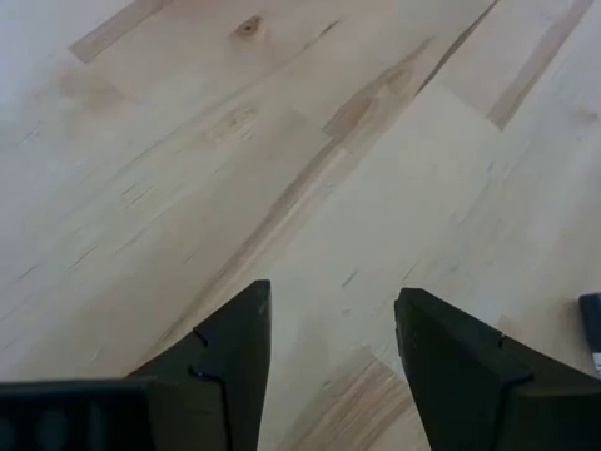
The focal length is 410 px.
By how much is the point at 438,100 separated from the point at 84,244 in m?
0.17

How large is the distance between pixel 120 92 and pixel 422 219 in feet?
0.47

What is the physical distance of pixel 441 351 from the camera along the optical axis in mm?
80

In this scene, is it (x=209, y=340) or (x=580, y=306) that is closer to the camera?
(x=209, y=340)

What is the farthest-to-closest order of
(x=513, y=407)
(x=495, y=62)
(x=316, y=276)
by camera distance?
(x=495, y=62), (x=316, y=276), (x=513, y=407)

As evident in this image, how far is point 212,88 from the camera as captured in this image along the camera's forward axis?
7.21 inches

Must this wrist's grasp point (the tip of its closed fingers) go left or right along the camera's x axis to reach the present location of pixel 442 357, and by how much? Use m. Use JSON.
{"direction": "right", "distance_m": 0.018}

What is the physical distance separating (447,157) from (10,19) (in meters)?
0.21

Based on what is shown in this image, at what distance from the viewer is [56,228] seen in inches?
6.02

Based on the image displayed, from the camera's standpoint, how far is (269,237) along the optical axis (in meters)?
0.16

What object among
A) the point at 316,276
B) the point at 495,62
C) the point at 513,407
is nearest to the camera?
the point at 513,407

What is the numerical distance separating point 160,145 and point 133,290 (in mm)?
61

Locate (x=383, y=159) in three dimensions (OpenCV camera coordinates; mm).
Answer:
(38, -30, 184)

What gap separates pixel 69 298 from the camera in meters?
0.15

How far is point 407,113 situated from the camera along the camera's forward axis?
195 mm

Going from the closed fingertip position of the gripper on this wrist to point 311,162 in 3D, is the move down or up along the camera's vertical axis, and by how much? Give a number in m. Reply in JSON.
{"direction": "up", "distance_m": 0.048}

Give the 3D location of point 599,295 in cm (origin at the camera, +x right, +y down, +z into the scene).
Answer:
(12.2, 2.8, 16.3)

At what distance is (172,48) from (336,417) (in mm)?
173

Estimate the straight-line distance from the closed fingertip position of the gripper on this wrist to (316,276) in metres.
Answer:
0.05

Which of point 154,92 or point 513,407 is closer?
point 513,407

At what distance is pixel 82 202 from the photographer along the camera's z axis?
0.517ft

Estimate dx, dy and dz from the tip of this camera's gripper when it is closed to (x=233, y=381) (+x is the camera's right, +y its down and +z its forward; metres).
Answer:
(-0.021, 0.005, -0.045)

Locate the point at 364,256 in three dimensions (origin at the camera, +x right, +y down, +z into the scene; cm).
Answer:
(2.7, 1.3, 16.8)

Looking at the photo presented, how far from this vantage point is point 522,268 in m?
0.18

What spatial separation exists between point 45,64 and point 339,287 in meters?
0.16

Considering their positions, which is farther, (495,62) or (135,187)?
(495,62)

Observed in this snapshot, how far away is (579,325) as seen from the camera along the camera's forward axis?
17.2 cm
